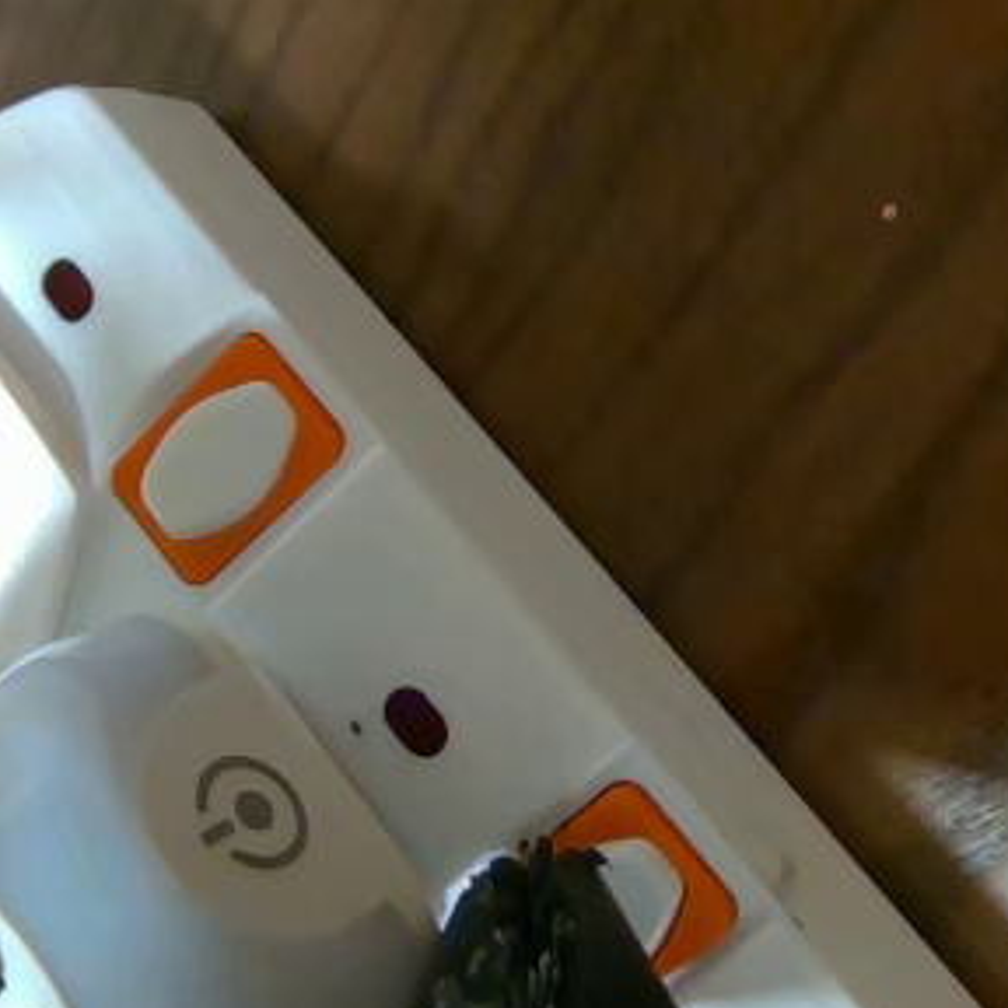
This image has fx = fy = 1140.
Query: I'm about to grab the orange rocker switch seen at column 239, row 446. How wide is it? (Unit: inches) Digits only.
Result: 0.6
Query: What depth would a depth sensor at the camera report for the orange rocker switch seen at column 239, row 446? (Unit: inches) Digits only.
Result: 4.2
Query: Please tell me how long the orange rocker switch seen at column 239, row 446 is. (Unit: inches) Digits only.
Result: 0.8
